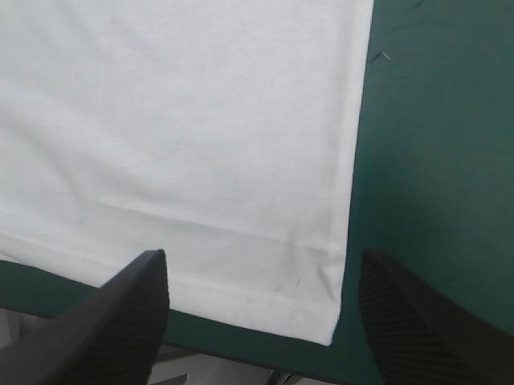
Q: Would you need to slide right to line up with the T-shirt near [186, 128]?
A: no
Q: Would you say the end effector should go up or down, in its camera view, to point directly at the T-shirt?
A: up
Q: Quick check: fingertips to the T-shirt, along the approach axis, how far in mm?
A: 131
